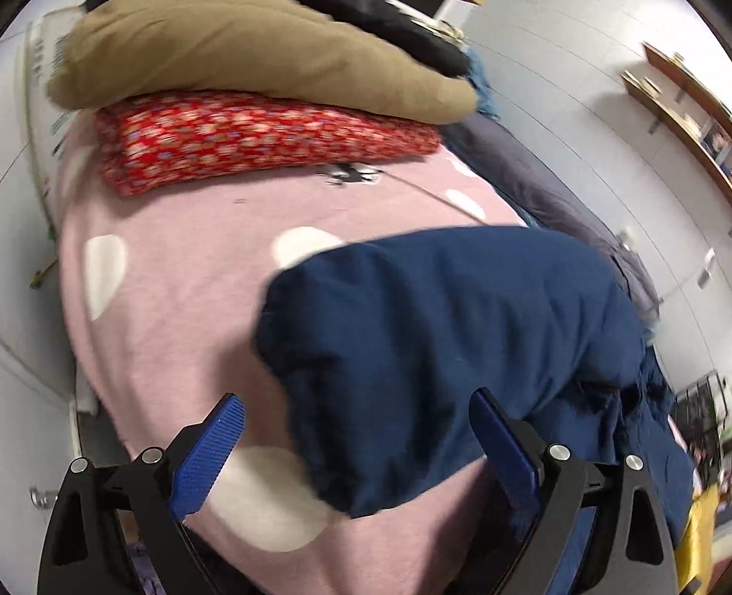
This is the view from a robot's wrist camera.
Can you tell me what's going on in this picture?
A gripper with two blue-padded fingers is near a dark blue cloth lying over a pink, pale-spotted surface, with more folded or bundled fabrics behind it and shelves on a white wall.
I want to know how far the point seen at (553, 200) is from point (285, 100). (Unit: metres) No need to be exact.
~1.03 m
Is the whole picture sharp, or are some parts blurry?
Some parts are blurry, including the edges of the dark blue cloth.
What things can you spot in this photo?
I can see a dark blue cloth, a pink surface with pale spots, a red patterned fabric item, a tan fabric item, other dark fabrics, wall shelves and two gripper fingers.
